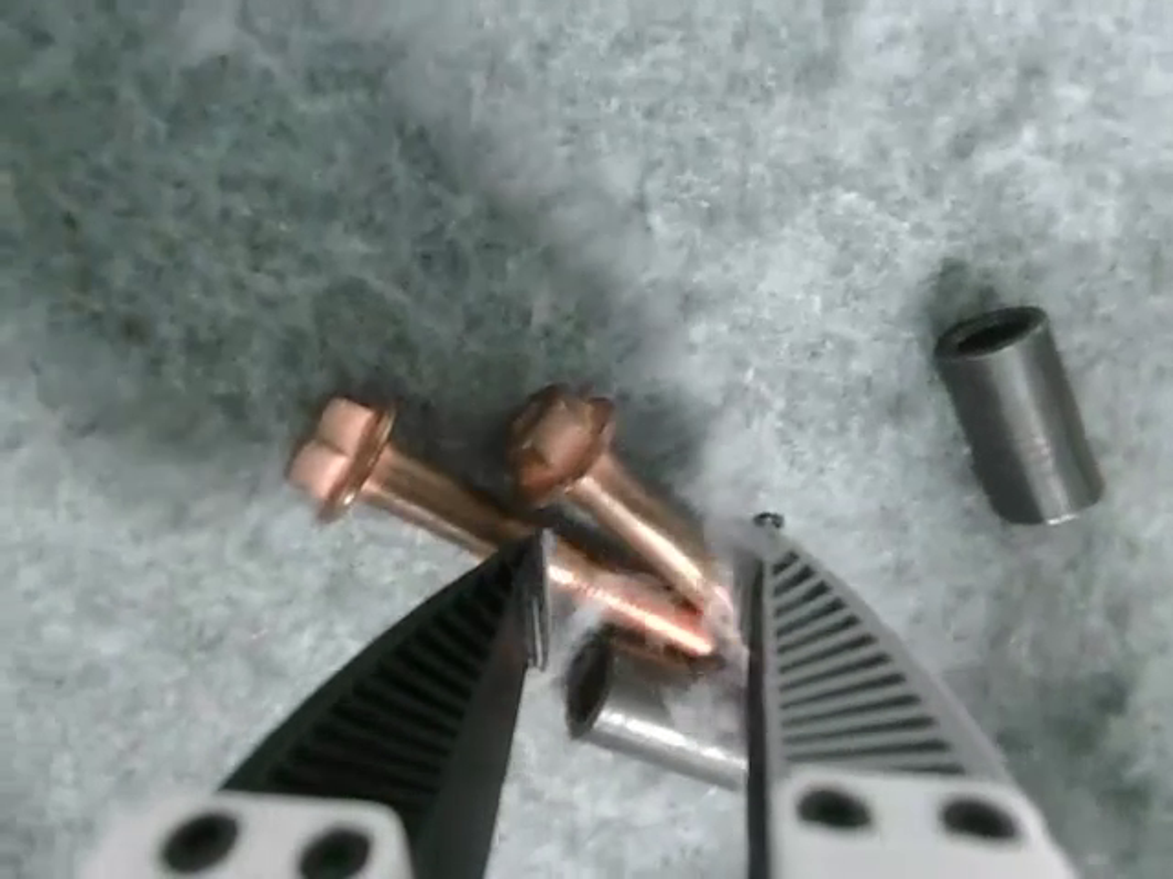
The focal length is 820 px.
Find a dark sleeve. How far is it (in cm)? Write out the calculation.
Position in the image: (1019, 418)
Edge pixels: (982, 313), (1053, 523)
Apparent size = sqrt((1053 - 982)**2 + (523 - 313)**2) = 222 px
Physical size ~ 3.7 cm
Depth = focal length * physical size / apparent size = 820 * 3.7 / 222 = 13.7 cm
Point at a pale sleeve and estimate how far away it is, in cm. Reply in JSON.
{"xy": [642, 718], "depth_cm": 13.3}
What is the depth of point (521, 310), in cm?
12.5
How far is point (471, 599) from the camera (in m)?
0.112
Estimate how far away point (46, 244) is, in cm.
11.0
